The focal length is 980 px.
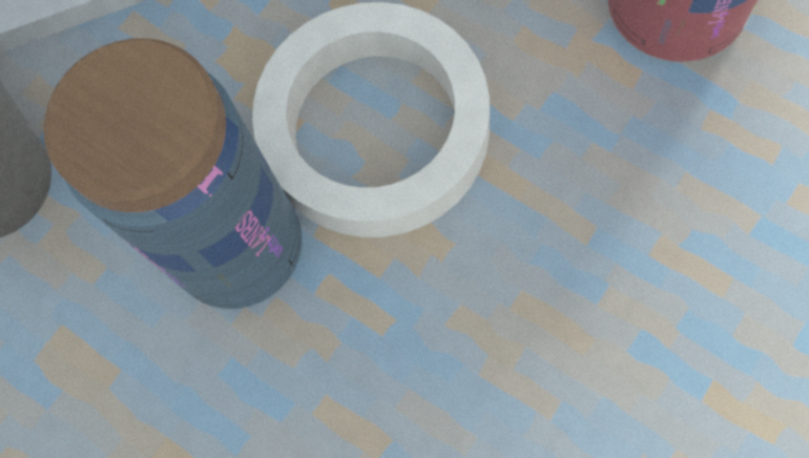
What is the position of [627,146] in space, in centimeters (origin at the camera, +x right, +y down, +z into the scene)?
(10.2, -3.8, 44.9)

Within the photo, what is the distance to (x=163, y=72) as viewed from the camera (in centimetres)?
31.3

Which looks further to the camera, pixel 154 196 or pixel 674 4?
pixel 674 4

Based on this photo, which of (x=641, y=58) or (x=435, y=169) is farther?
(x=641, y=58)

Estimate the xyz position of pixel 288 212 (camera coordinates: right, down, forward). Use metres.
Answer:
(-0.049, -0.007, 0.411)

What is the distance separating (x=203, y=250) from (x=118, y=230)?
0.109ft

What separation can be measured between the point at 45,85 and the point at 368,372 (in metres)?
0.215

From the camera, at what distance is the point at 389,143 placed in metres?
0.458

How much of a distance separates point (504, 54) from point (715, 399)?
0.603 feet

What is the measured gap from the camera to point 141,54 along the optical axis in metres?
0.315

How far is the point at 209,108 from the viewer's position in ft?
1.009

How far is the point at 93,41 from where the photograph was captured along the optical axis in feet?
1.598

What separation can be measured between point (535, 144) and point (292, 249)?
0.402 feet

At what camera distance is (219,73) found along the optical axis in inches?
18.74

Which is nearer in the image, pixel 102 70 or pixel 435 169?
pixel 102 70

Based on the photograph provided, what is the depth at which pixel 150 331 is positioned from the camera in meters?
0.440

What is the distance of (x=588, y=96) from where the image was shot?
45.8 centimetres
